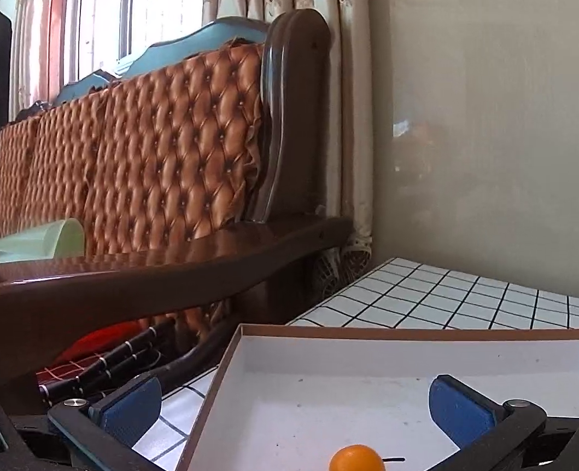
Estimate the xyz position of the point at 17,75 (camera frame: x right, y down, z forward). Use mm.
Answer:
(-1202, -749, 1431)

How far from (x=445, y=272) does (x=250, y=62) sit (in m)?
0.430

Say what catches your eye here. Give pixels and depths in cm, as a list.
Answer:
- wooden sofa (144, 186): 69.4 cm

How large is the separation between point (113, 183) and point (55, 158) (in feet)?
1.268

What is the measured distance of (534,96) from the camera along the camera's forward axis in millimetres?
497

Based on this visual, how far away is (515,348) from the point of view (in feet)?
0.989

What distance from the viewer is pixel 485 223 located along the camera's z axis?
579 millimetres

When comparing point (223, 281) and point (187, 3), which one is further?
point (187, 3)

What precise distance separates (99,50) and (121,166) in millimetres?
1134

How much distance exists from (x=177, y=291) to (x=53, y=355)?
0.446 ft

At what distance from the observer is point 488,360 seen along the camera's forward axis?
1.001ft

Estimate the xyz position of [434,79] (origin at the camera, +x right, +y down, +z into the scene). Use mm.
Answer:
(226, -250, 586)

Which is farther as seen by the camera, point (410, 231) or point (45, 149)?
point (45, 149)

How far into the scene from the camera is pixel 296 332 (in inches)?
12.56

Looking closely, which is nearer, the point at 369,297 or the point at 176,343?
the point at 369,297

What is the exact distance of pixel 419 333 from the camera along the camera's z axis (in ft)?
1.020

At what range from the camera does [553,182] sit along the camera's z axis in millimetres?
504

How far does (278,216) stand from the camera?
0.576 m
